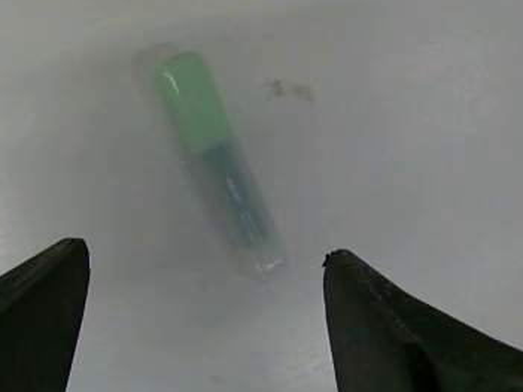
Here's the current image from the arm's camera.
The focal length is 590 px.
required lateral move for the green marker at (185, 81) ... Left.
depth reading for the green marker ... 0.275 metres.
